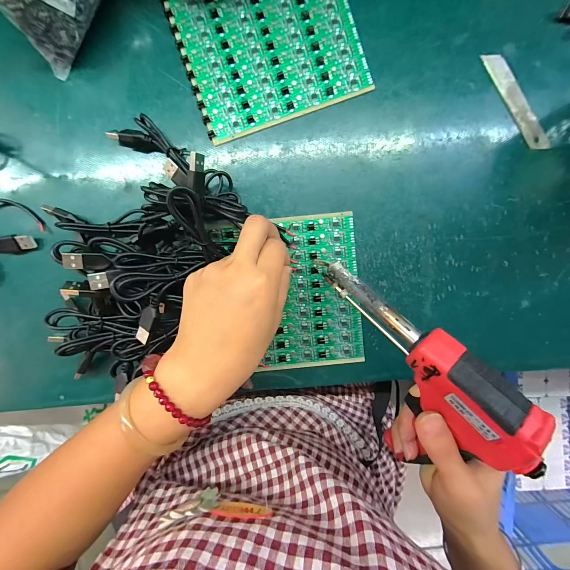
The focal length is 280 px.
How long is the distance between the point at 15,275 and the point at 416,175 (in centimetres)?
38.8

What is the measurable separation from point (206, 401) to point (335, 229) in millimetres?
181

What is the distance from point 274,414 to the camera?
0.325m

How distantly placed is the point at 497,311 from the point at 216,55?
0.353 meters

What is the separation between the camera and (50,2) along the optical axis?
0.214m

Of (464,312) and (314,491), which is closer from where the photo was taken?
(314,491)

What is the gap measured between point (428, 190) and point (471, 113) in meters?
0.077

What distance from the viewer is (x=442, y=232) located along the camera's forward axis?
0.269 meters

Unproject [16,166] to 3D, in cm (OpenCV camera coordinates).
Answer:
(-25.0, -11.0, 26.3)

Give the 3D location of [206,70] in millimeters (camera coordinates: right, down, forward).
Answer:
(-71, -193, 254)

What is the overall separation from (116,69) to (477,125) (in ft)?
1.091

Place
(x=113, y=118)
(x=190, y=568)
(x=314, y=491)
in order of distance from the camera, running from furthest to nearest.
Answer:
(x=113, y=118) → (x=314, y=491) → (x=190, y=568)

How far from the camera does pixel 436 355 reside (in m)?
0.180

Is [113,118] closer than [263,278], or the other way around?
[263,278]

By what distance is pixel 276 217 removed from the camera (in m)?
0.267

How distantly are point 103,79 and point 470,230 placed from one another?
1.201 feet

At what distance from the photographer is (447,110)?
0.848ft

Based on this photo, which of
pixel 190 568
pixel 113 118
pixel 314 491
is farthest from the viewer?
pixel 113 118

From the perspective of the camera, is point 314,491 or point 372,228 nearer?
point 314,491

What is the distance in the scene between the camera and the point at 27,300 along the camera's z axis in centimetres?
27.0

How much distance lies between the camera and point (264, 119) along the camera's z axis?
0.845 feet

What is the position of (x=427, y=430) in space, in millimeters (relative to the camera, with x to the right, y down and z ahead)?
(98, 100, 195)

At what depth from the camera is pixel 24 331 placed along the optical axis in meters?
0.268
